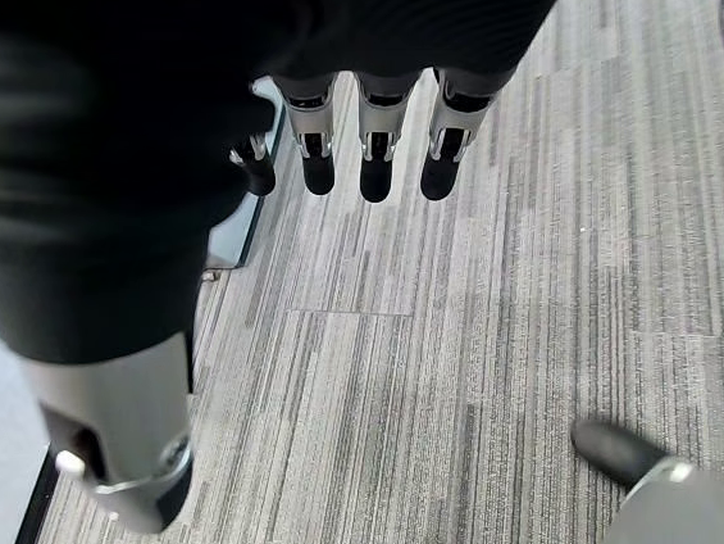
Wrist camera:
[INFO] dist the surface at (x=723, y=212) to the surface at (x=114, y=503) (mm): 718
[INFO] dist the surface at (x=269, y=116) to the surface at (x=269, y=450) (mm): 808
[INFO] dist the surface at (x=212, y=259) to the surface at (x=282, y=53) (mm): 958
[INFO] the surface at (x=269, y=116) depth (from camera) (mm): 74
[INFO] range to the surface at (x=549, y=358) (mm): 591
